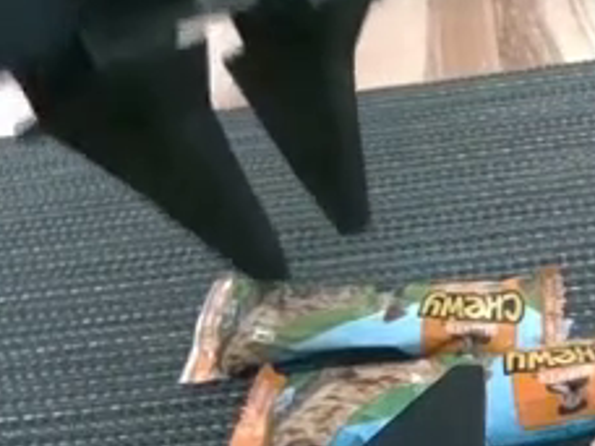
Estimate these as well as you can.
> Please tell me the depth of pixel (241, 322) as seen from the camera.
30.4cm
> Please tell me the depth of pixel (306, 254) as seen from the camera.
36.4cm
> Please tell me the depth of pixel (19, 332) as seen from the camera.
36.9cm
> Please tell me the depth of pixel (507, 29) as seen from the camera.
51.8cm
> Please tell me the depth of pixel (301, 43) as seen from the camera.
27.0cm
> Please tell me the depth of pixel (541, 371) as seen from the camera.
23.8cm
